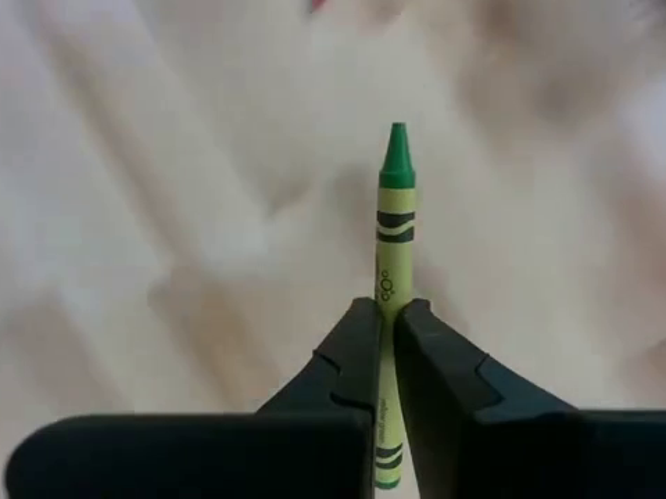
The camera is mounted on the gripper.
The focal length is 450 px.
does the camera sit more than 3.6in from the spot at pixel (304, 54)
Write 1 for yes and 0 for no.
1

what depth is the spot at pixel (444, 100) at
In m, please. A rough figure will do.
0.18m or so.

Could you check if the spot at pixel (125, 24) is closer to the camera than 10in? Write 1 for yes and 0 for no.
1

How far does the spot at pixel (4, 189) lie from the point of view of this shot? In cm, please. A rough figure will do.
It's 18cm away.

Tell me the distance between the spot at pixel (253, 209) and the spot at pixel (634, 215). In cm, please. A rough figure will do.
Estimated: 16cm.

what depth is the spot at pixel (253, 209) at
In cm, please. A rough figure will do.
Around 18cm.

